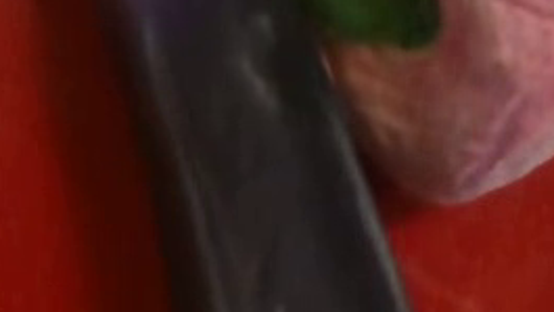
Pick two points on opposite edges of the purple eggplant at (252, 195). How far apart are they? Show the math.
Real size ≈ 3.6 cm
Opposite edges: (160, 218), (361, 170)
Apparent size = √((361 − 160)² + (218 − 170)²) = 207 px
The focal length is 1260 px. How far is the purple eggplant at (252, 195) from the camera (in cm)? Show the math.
Depth = focal length × real size ÷ apparent size = 1260 × 3.6 ÷ 207 = 21.9 cm
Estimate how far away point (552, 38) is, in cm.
20.9
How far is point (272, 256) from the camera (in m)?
0.213
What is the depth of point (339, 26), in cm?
23.3
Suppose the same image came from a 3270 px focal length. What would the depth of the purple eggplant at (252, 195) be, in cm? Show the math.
Depth = focal length × real size ÷ apparent size = 3270 × 3.6 ÷ 207 = 56.9 cm
